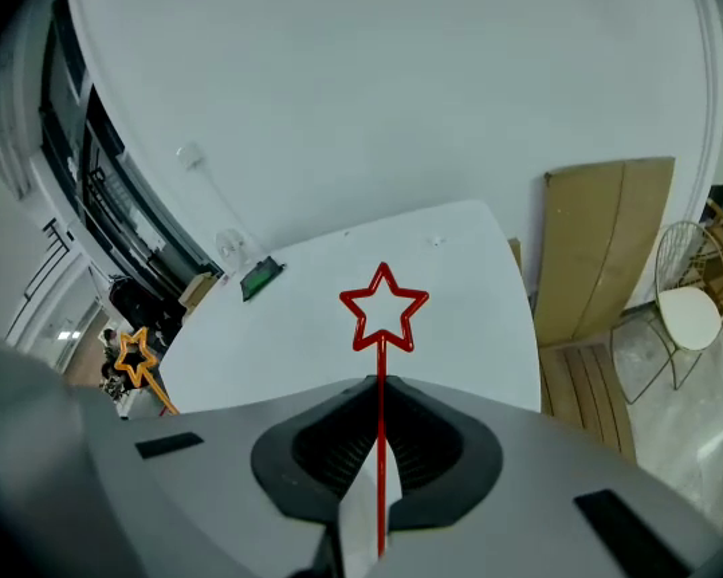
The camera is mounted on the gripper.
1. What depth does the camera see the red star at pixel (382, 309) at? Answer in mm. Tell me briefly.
About 282 millimetres from the camera.
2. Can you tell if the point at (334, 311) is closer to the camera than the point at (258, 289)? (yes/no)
Yes
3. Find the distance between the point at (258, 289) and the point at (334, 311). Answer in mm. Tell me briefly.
328 millimetres or so.
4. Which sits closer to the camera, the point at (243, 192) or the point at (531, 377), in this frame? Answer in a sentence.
The point at (531, 377) is closest.
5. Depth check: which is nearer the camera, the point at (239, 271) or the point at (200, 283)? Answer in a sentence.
The point at (239, 271) is closer to the camera.
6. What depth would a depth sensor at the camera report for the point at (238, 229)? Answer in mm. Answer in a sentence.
The point at (238, 229) sits about 794 millimetres away.
